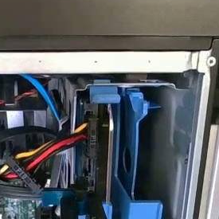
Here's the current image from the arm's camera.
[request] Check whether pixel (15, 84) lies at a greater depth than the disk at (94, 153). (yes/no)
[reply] Yes
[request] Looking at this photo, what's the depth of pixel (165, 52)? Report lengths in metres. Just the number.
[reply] 0.170
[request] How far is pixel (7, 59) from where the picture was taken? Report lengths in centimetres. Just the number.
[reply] 15.2
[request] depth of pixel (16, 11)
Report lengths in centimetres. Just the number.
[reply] 14.7
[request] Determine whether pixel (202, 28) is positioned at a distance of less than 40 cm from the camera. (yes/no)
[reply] Yes
